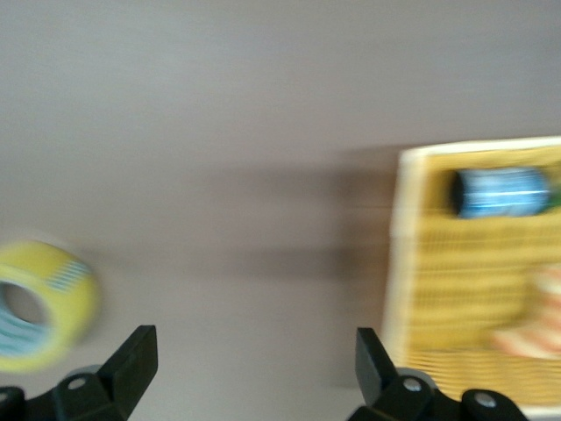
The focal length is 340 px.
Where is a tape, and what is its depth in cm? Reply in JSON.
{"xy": [59, 280], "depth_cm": 31.5}
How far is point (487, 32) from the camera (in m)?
0.311
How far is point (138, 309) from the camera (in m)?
0.360
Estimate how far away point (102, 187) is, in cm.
32.5
